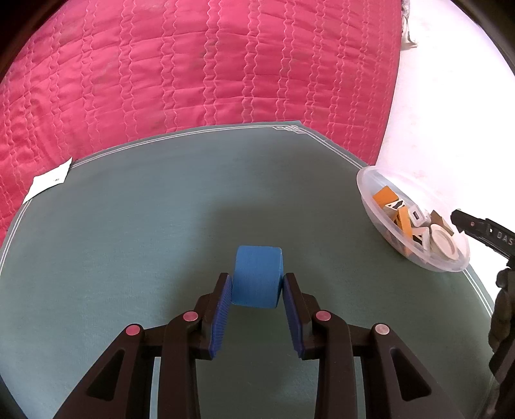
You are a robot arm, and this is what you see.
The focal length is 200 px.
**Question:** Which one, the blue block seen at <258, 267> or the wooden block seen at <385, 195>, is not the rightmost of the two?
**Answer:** the blue block

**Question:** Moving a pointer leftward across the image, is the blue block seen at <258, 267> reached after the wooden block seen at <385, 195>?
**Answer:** yes

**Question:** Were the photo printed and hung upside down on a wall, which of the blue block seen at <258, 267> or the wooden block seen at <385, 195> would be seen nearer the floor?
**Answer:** the wooden block

